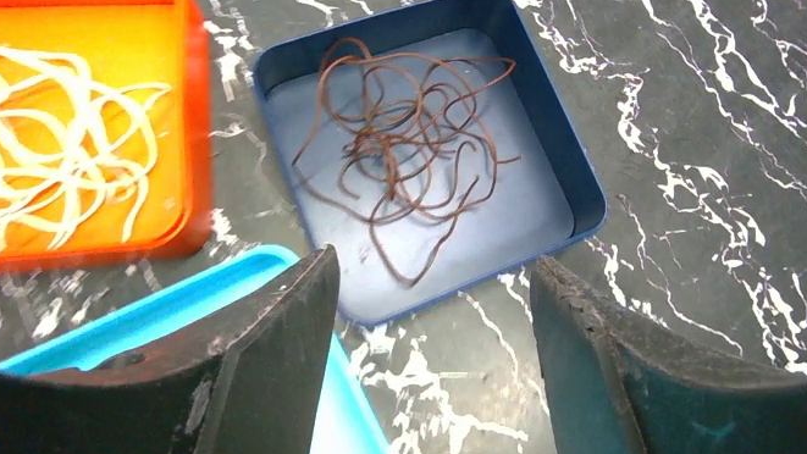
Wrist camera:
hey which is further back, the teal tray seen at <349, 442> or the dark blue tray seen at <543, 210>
The dark blue tray.

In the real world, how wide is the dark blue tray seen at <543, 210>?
Approx. 0.191m.

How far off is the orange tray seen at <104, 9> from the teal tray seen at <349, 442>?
Approx. 0.341m.

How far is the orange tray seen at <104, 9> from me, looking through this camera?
Approx. 0.368m.

